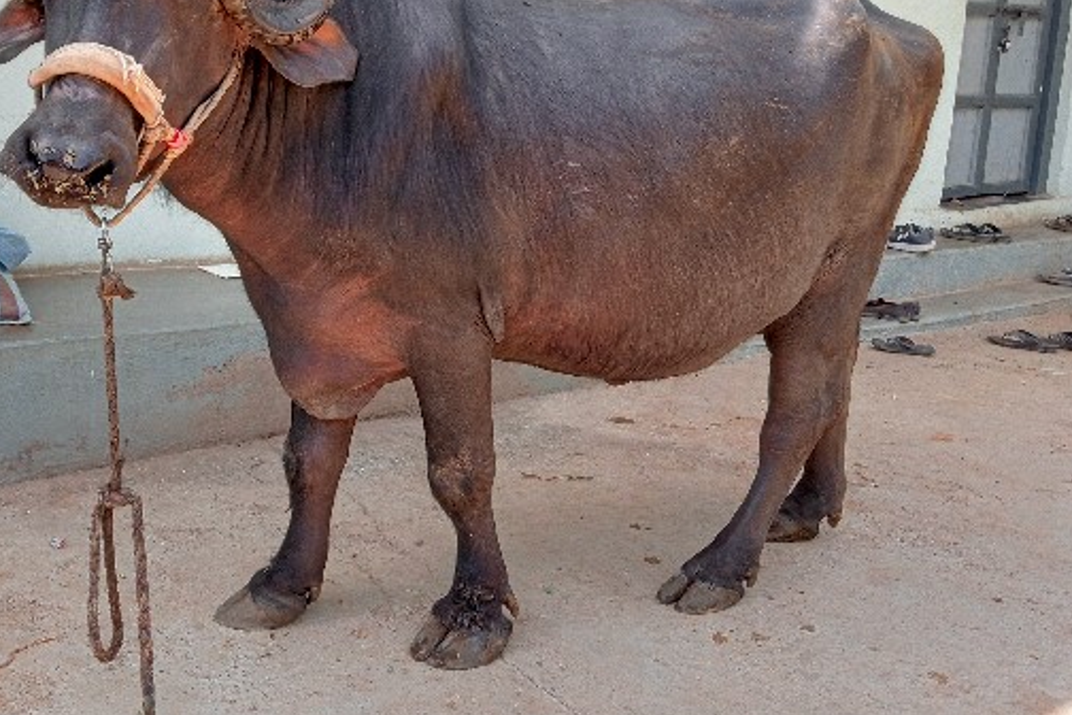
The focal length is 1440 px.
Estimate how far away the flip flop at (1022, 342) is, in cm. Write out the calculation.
Endpoints: (986, 337), (1059, 347)
True span: about 31.9 cm
Apparent span = sqrt((1059 - 986)^2 + (347 - 337)^2) = 74 px
Distance from the camera = focal length * true span / apparent span = 1440 * 31.9 / 74 = 620.8 cm
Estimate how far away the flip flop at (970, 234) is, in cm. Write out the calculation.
Endpoints: (939, 232), (1005, 232)
True span: about 33.7 cm
Apparent span = 1005 - 939 = 66 px
Distance from the camera = focal length * true span / apparent span = 1440 * 33.7 / 66 = 735.3 cm
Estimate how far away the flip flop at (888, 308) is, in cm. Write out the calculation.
Endpoints: (863, 307), (920, 313)
True span: about 25.2 cm
Apparent span = sqrt((920 - 863)^2 + (313 - 307)^2) = 57 px
Distance from the camera = focal length * true span / apparent span = 1440 * 25.2 / 57 = 636.6 cm
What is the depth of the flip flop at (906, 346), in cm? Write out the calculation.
Endpoints: (870, 342), (935, 349)
True span: about 27.1 cm
Apparent span = sqrt((935 - 870)^2 + (349 - 342)^2) = 65 px
Distance from the camera = focal length * true span / apparent span = 1440 * 27.1 / 65 = 600.4 cm
